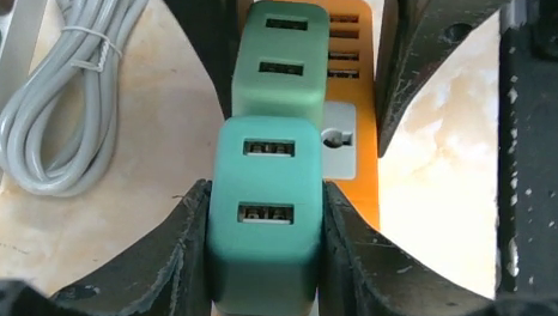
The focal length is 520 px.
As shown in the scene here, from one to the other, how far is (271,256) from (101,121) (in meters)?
0.171

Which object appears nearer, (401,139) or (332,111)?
(332,111)

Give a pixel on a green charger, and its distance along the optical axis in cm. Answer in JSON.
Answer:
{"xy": [285, 62], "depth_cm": 14.1}

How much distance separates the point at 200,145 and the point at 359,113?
0.115 meters

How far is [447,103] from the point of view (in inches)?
11.69

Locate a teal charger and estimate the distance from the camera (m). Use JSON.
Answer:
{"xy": [266, 218], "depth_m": 0.118}

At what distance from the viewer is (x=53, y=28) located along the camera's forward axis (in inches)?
11.74

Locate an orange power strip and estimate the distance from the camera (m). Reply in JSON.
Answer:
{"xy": [353, 98], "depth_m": 0.191}

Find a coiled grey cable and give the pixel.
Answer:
(68, 80)

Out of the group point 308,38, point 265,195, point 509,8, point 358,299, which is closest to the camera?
point 358,299

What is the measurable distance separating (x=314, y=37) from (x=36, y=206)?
0.185 metres

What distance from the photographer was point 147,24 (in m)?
0.303

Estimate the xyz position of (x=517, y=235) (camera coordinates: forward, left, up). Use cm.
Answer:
(27.0, -12.3, -3.9)

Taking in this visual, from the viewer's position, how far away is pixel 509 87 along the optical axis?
11.89 inches

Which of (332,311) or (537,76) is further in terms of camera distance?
(537,76)

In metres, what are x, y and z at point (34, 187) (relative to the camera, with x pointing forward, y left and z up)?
(0.228, 0.109, -0.013)

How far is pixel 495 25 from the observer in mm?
319

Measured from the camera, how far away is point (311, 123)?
129 millimetres

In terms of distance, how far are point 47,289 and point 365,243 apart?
200mm

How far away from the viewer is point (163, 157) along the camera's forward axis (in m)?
0.274

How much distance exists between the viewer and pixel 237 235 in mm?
113
